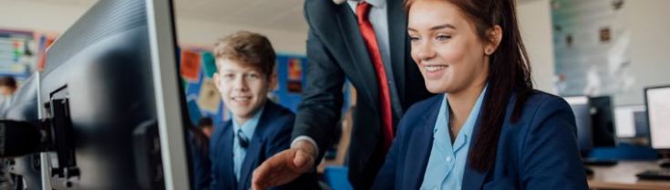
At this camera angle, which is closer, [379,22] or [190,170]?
[190,170]

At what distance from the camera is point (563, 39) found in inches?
197

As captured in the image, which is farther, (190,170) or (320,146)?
(320,146)

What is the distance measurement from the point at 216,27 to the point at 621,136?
2.92 m

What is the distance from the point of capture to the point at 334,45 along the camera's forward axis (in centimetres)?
104

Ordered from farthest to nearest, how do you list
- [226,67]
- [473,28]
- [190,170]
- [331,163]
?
[331,163] > [226,67] > [473,28] > [190,170]

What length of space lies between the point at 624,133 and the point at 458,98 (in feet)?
10.2

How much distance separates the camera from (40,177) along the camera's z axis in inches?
33.9

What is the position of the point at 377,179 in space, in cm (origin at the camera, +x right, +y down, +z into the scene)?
(7, 14, 93)

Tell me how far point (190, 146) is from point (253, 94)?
20.9 inches

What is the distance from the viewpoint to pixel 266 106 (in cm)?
99

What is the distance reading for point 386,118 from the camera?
1.05 m

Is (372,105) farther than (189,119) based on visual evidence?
Yes

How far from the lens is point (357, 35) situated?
1.02m

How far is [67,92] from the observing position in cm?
62

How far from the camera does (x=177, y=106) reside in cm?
42

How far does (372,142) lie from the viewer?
3.53 ft

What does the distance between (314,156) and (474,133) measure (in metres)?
0.31

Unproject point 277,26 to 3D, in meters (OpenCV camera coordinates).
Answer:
(-0.41, -0.49, 3.87)

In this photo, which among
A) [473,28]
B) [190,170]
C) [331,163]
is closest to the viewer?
[190,170]

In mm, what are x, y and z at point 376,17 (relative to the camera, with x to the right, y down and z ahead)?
(79, -145, 1026)

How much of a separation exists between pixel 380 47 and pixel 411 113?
0.18m

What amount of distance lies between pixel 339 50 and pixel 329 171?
150 centimetres
